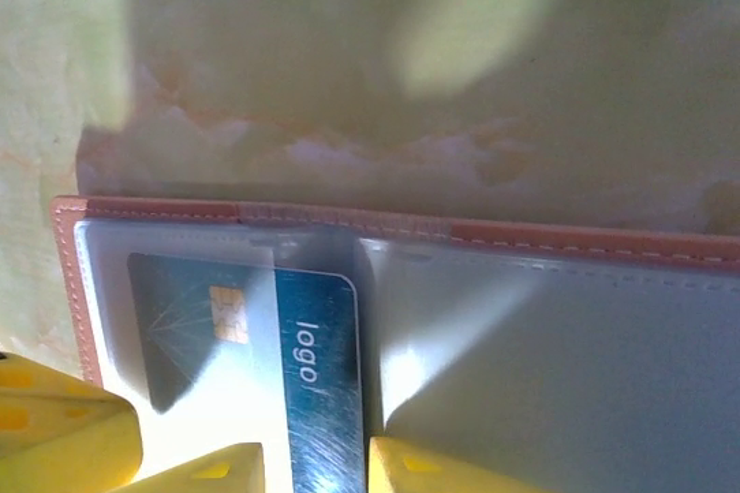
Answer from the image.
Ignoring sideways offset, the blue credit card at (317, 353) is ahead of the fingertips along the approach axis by 0.014m.
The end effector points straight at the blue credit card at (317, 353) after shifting 0.000m right and 0.014m up.
